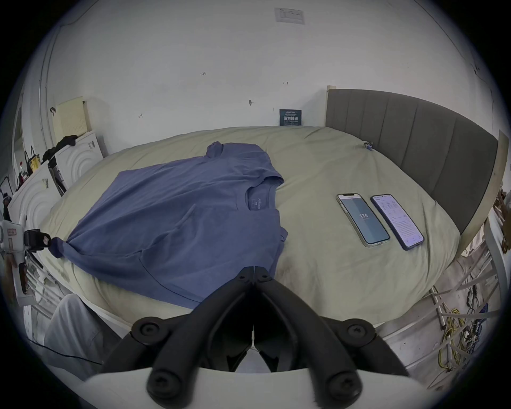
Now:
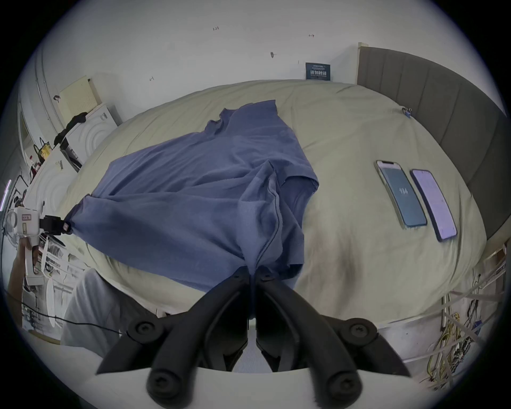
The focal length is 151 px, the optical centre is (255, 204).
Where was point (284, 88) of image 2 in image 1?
[259, 135]
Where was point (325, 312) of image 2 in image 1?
hidden
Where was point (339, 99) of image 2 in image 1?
[307, 143]
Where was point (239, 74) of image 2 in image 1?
[220, 121]
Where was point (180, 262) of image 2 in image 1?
[171, 286]
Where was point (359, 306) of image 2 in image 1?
[333, 313]
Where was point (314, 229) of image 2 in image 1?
[285, 254]
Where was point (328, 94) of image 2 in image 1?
[297, 140]
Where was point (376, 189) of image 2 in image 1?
[338, 218]
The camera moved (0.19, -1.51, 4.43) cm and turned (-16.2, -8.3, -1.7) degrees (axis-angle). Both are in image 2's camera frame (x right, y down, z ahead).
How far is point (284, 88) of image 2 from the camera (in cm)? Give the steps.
In image 1: (259, 135)
Lens distortion: too large to triangulate
Depth ≈ 53.2 cm
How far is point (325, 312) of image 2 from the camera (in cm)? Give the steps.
In image 1: hidden, so can't triangulate
Depth ≈ 12.0 cm
